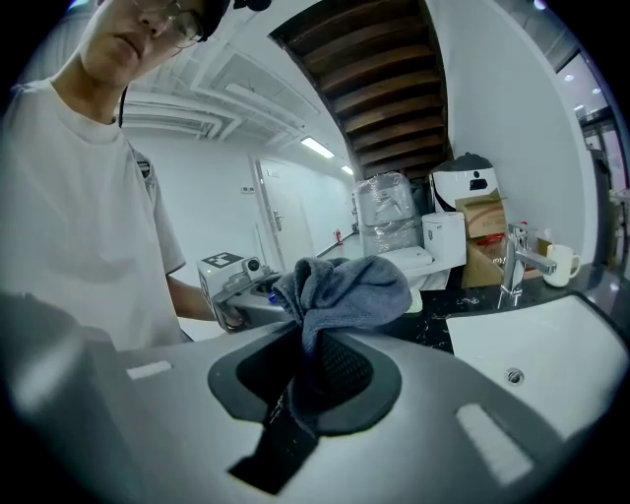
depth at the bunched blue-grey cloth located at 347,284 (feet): 0.3
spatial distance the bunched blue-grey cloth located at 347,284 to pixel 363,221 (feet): 4.6
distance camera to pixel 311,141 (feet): 7.7
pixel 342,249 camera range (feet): 12.5
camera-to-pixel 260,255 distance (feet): 6.6
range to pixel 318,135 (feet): 7.9
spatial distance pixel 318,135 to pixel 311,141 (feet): 0.8
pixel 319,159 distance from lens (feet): 11.9
